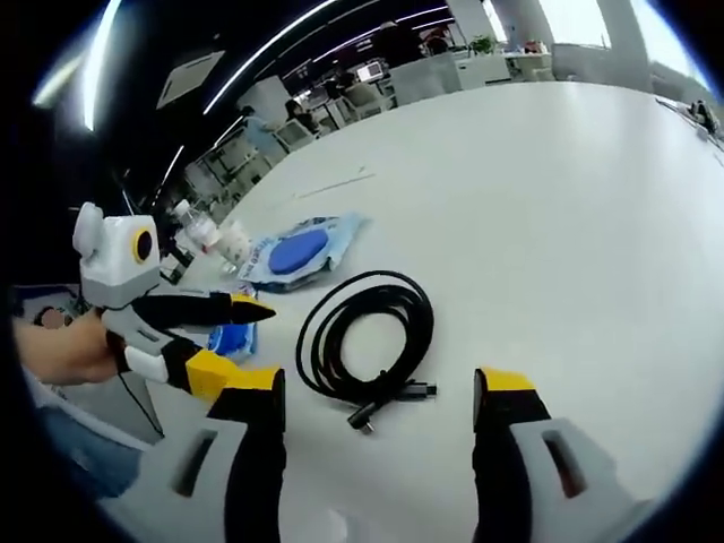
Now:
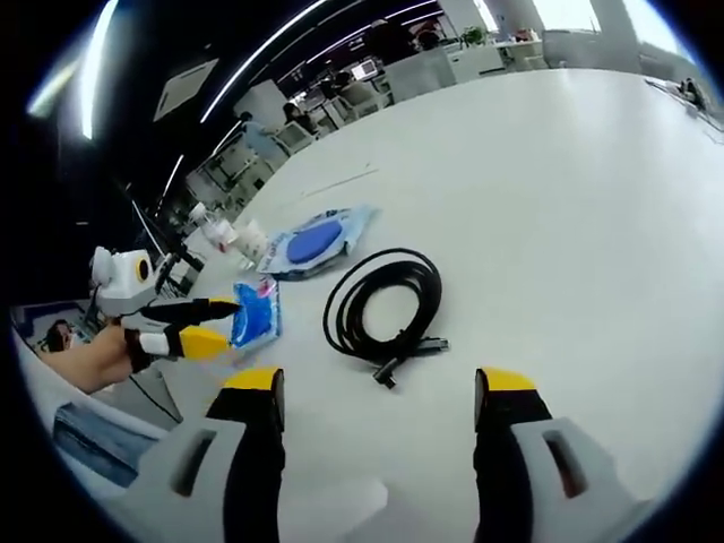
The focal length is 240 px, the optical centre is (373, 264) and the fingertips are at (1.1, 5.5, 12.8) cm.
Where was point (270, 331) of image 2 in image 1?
[245, 347]
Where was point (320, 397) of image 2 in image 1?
[292, 431]
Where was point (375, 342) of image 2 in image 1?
[354, 380]
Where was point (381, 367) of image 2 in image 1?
[359, 409]
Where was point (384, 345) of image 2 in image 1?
[363, 385]
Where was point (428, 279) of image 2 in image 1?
[417, 309]
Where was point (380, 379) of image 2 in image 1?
[355, 424]
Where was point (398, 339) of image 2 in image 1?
[379, 382]
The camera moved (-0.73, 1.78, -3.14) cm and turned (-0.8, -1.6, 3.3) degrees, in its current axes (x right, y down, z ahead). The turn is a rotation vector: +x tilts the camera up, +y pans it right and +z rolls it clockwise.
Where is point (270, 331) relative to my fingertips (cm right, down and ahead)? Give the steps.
Match in image 1: (245, 347)
Lens distortion: too large to triangulate
Depth by eye ~ 28.0 cm
Right of the camera ~ -13.2 cm
Down from the camera ~ 8.5 cm
From the fingertips = (right, down, depth) - fingertips = (-13.2, 8.5, 28.0) - (1.1, 5.5, 12.8) = (-14.3, 3.0, 15.2) cm
Would closing now pinch that exact spot? no
